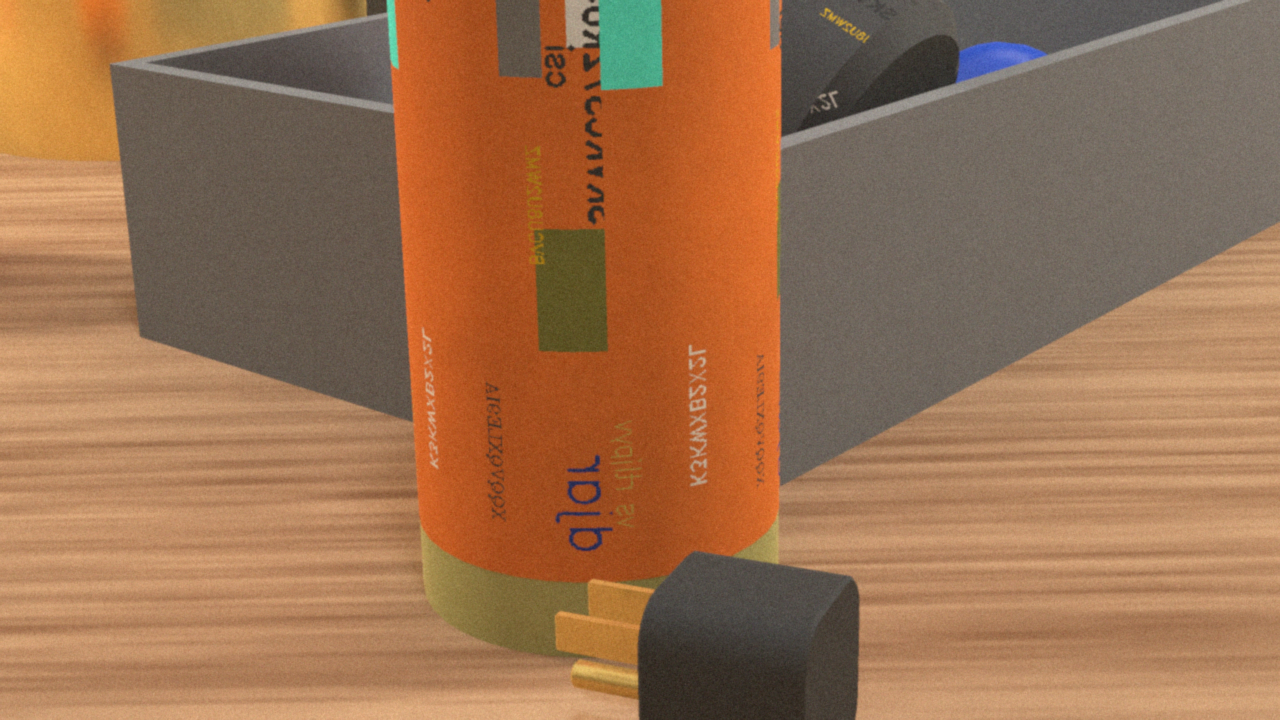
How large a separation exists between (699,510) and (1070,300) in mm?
201

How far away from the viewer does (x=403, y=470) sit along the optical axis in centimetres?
43.4

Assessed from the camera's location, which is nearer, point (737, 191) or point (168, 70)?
point (737, 191)

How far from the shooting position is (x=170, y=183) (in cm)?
49.9

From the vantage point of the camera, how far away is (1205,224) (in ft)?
1.87

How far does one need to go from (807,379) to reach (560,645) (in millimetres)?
126

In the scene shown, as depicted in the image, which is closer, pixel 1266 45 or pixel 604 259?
pixel 604 259

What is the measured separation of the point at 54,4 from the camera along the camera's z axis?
2.323 feet

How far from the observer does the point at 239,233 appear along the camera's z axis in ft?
1.59

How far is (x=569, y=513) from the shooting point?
0.34m

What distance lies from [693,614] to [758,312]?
69 mm

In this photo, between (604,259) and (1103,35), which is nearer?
(604,259)

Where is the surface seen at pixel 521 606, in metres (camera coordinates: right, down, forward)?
(-0.021, 0.044, 0.348)

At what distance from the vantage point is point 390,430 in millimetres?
457

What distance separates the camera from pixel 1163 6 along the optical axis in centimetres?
62.3

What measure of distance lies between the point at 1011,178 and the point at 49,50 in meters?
0.40

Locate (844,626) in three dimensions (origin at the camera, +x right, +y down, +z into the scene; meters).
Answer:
(0.032, 0.042, 0.305)
